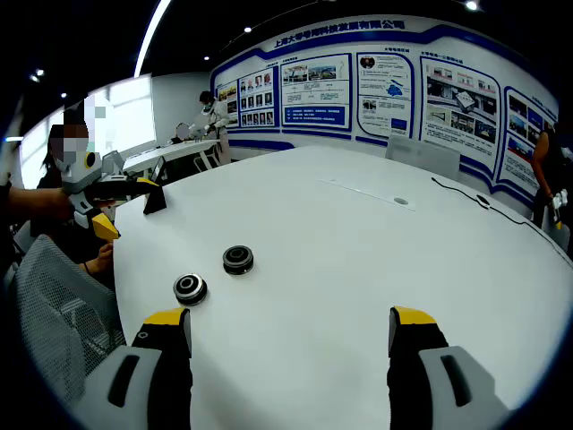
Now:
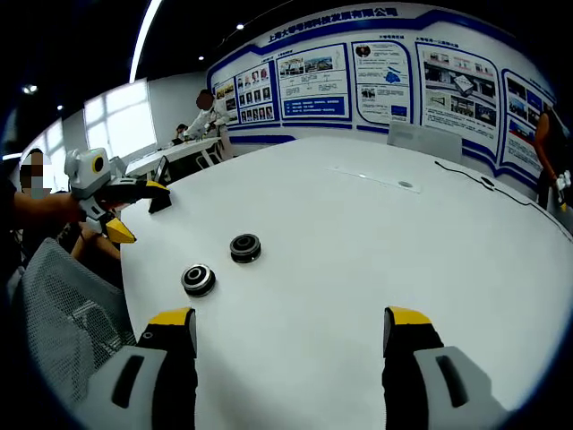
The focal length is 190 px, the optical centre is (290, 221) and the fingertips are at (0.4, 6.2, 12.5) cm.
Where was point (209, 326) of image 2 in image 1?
[201, 333]
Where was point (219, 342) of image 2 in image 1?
[213, 348]
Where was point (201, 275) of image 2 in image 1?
[194, 285]
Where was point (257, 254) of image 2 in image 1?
[249, 267]
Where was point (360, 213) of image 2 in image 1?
[354, 229]
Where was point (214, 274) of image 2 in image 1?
[206, 284]
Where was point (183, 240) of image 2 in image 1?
[177, 246]
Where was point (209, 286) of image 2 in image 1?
[201, 296]
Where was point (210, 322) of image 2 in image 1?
[203, 330]
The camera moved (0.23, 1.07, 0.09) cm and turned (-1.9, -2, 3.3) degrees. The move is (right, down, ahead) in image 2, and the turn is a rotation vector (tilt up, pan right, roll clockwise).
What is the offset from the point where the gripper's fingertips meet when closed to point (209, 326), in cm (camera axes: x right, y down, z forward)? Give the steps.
In image 1: (201, 333)
Lens distortion: too large to triangulate
Estimated depth ≈ 16.4 cm
Right of the camera ≈ -8.5 cm
Down from the camera ≈ 11.0 cm
From the fingertips = (right, down, depth) - fingertips = (-8.5, 11.0, 16.4) - (0.4, 6.2, 12.5) = (-8.9, 4.8, 3.9) cm
Would the fingertips close on that exact spot? no
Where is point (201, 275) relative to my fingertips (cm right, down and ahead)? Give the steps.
In image 1: (194, 285)
Lens distortion: too large to triangulate
Estimated depth ≈ 20.3 cm
Right of the camera ≈ -10.6 cm
Down from the camera ≈ 6.4 cm
From the fingertips = (right, down, depth) - fingertips = (-10.6, 6.4, 20.3) - (0.4, 6.2, 12.5) = (-11.0, 0.2, 7.8) cm
Would the fingertips close on that exact spot? no
